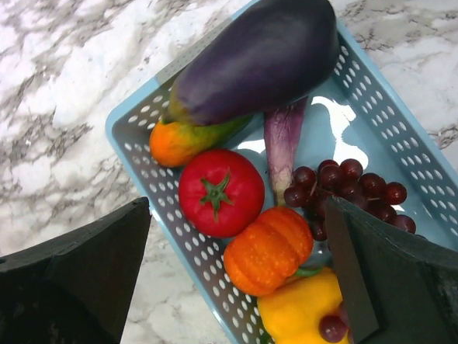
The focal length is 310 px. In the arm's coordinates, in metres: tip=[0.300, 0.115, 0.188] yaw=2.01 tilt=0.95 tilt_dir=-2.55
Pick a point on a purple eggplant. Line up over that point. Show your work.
Purple eggplant: pixel (278, 51)
Where the gripper would land: (277, 196)
Offset right in the image ≈ 0.015 m
Offset up in the image ≈ 0.098 m
Image right, in the arm's axes = (cos(yaw), sin(yaw)) = (cos(2.01), sin(2.01)) = (-0.425, 0.905)
Image up, in the arm's axes = (-sin(yaw), cos(yaw)) = (-0.905, -0.425)
Move = offset right × image right + offset up × image up = 0.015 × (-0.425, 0.905) + 0.098 × (-0.905, -0.425) = (-0.095, -0.028) m
Goal = tip + move = (0.300, 0.115) + (-0.095, -0.028) = (0.205, 0.087) m
Length of the move = √((-0.095)² + (-0.028)²) = 0.099 m
Lined up already (within 0.02 m)? 0.099 ≥ 0.02, so no
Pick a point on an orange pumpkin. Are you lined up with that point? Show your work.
Orange pumpkin: pixel (272, 248)
Where the gripper would land: (277, 196)
Offset right in the image ≈ 0.002 m
Offset up in the image ≈ -0.038 m
Image right, in the arm's axes = (cos(yaw), sin(yaw)) = (cos(2.01), sin(2.01)) = (-0.425, 0.905)
Image up, in the arm's axes = (-sin(yaw), cos(yaw)) = (-0.905, -0.425)
Move = offset right × image right + offset up × image up = 0.002 × (-0.425, 0.905) + (-0.038) × (-0.905, -0.425) = (0.034, 0.018) m
Goal = tip + move = (0.300, 0.115) + (0.034, 0.018) = (0.334, 0.133) m
Length of the move = √(0.034² + 0.018²) = 0.038 m
Lined up (within 0.02 m)? 0.038 ≥ 0.02, so no
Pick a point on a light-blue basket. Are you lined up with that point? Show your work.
Light-blue basket: pixel (358, 118)
Where the gripper would land: (277, 196)
Offset right in the image ≈ 0.079 m
Offset up in the image ≈ 0.077 m
Image right, in the arm's axes = (cos(yaw), sin(yaw)) = (cos(2.01), sin(2.01)) = (-0.425, 0.905)
Image up, in the arm's axes = (-sin(yaw), cos(yaw)) = (-0.905, -0.425)
Move = offset right × image right + offset up × image up = 0.079 × (-0.425, 0.905) + 0.077 × (-0.905, -0.425) = (-0.103, 0.039) m
Goal = tip + move = (0.300, 0.115) + (-0.103, 0.039) = (0.197, 0.154) m
Length of the move = √((-0.103)² + 0.039²) = 0.110 m
Lined up (within 0.02 m)? 0.110 ≥ 0.02, so no
